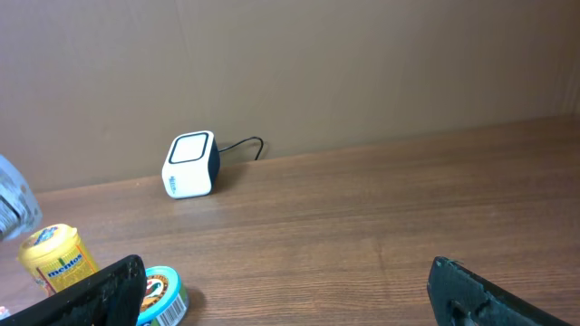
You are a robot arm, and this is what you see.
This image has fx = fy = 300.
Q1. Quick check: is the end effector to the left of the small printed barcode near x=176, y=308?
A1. no

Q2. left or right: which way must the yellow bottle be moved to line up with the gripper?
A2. right

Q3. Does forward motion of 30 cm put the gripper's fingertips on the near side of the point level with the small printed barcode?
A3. no

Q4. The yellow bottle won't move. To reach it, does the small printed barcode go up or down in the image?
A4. up

